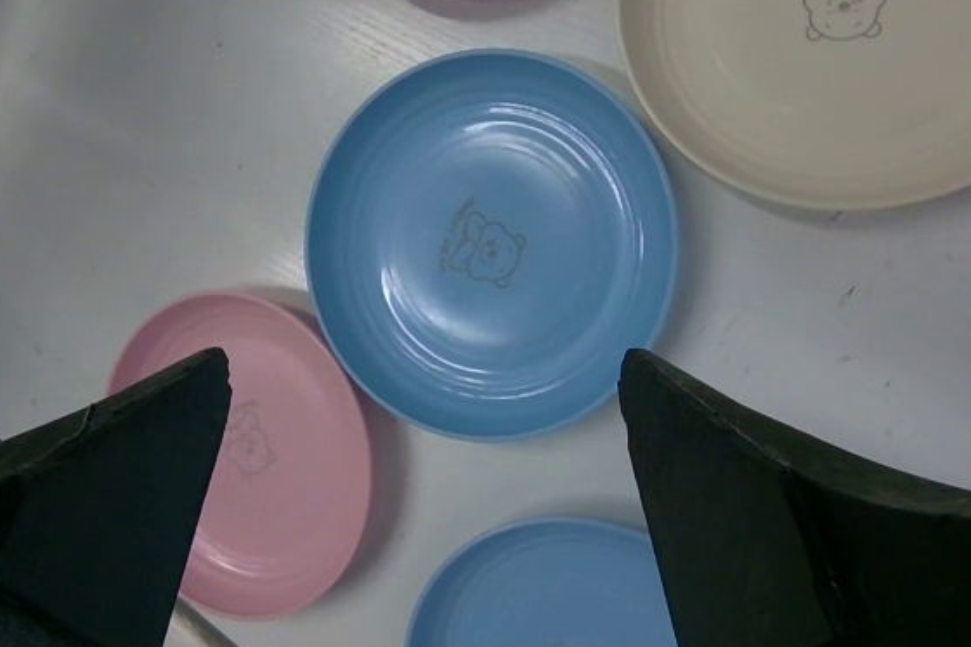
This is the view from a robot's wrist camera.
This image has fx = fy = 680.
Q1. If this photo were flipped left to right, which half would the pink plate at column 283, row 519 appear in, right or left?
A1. right

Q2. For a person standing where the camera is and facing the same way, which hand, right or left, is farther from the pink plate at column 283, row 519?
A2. right

